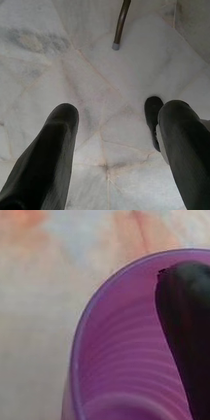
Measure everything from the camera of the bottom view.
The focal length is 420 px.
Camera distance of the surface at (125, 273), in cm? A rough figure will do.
11cm
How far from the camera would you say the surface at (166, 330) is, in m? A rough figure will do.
0.10m
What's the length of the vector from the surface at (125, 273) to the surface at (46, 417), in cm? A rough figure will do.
8cm
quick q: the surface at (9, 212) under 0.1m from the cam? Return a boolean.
false
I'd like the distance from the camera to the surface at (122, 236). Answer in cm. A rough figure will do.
23cm
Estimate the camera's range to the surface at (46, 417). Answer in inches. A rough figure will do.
6in
